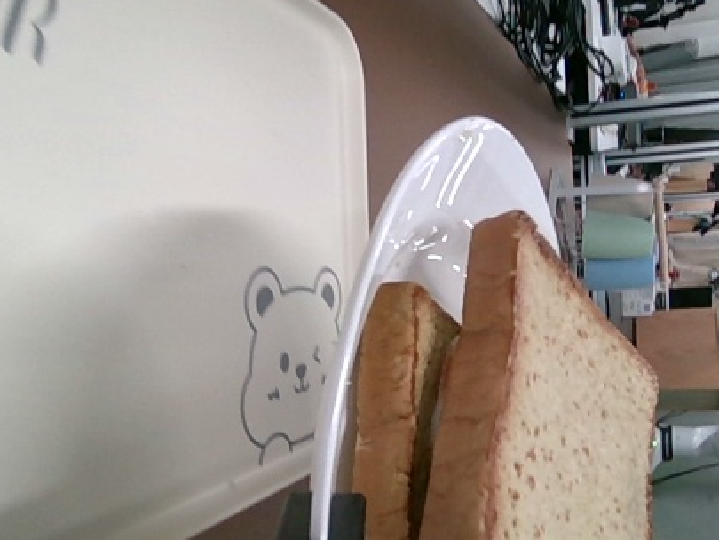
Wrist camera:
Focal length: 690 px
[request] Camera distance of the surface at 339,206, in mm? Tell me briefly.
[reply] In camera coordinates, the surface at 339,206 has a depth of 437 millimetres.
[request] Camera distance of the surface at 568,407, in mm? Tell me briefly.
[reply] In camera coordinates, the surface at 568,407 has a depth of 224 millimetres.
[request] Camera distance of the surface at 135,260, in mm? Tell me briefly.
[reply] In camera coordinates, the surface at 135,260 has a depth of 275 millimetres.
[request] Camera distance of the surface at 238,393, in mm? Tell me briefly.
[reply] In camera coordinates, the surface at 238,393 has a depth of 332 millimetres.
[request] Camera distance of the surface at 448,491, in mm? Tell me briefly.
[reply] In camera coordinates, the surface at 448,491 has a depth of 179 millimetres.
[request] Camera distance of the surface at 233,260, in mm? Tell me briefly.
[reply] In camera coordinates, the surface at 233,260 has a depth of 332 millimetres.
